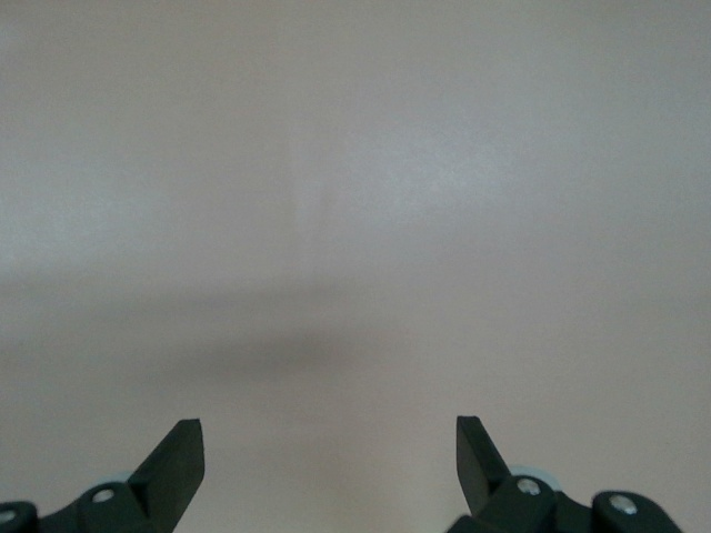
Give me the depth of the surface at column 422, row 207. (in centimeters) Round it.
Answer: 61 cm
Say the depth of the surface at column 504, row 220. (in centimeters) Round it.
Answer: 60 cm
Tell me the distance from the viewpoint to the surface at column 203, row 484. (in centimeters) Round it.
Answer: 66 cm
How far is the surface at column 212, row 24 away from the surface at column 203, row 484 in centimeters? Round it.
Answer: 68 cm
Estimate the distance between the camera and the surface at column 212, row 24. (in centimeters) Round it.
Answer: 58 cm
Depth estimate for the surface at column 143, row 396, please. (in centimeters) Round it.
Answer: 65 cm
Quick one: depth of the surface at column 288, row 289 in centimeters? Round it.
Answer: 63 cm
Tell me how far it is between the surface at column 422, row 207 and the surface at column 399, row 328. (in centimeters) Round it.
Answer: 18 cm
